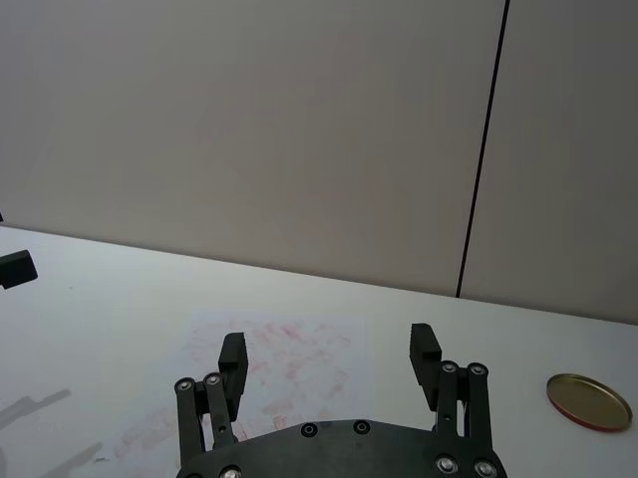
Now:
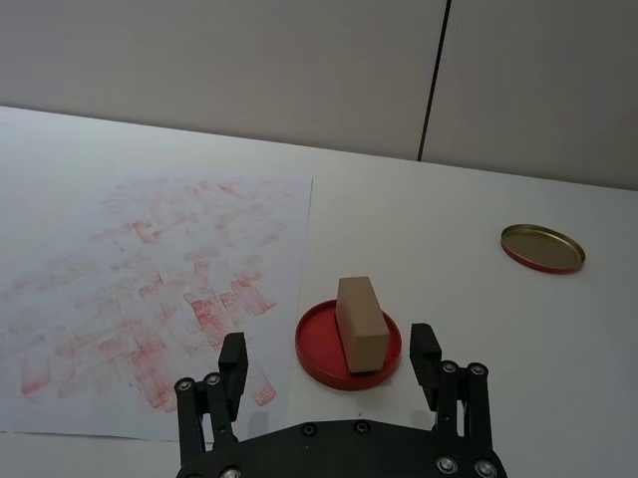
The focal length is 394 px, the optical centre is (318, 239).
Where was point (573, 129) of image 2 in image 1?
[600, 275]
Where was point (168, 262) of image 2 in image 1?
[250, 416]
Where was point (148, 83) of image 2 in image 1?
[216, 226]
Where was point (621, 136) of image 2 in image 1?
out of view
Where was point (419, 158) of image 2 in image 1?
[458, 294]
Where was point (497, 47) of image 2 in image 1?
[524, 208]
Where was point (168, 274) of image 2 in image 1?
[252, 429]
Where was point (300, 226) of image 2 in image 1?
[361, 375]
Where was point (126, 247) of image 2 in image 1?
hidden
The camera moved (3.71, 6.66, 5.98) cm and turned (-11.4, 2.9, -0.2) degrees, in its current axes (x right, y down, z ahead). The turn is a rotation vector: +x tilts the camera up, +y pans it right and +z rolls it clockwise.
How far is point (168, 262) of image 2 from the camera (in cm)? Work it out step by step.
Same point in image 1: (250, 416)
Lens distortion: small
Without the rotation = (250, 416) rotated by (11.4, -2.9, 0.2) degrees = (234, 329)
Disparity in y = 329 − 262 = 67 px
Pixels from centre = 329 − 239 = 90 px
Depth = (focal length × move down − pixels from centre × move ahead) / disparity = (394 × 6.66 − 90 × 5.98) / 67 = (2624.04 − 538.2) / 67 = 2085.84 / 67 = 31.1 cm
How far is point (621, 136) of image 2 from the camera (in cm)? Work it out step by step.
Same point in image 1: out of view, so can't triangulate
Depth by eye ≈ 40.2 cm
